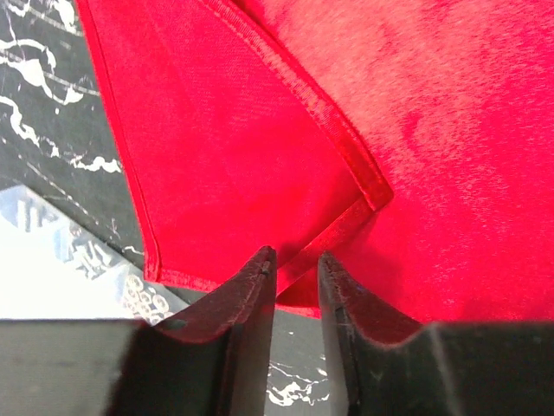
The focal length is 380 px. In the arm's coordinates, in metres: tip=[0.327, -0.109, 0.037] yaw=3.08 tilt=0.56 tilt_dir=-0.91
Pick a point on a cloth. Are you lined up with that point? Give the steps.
Cloth: at (431, 138)
Spot straight below the gripper: (310, 236)
Offset right in the picture ~ 0.042 m
Offset up in the picture ~ 0.048 m
Picture right, in the arm's axes = (cos(yaw), sin(yaw)) = (cos(3.08), sin(3.08)) = (-0.998, 0.062)
Picture up, in the arm's axes = (-sin(yaw), cos(yaw)) = (-0.062, -0.998)
Move = offset right * picture right + offset up * picture up = 0.042 * (-0.998, 0.062) + 0.048 * (-0.062, -0.998) = (-0.045, -0.045) m
Goal = tip + move = (0.327, -0.109) + (-0.045, -0.045) = (0.282, -0.154) m
Length of the move = sqrt((-0.045)**2 + (-0.045)**2) = 0.064 m
Lined up (within 0.02 m)? 0.064 >= 0.02, so no
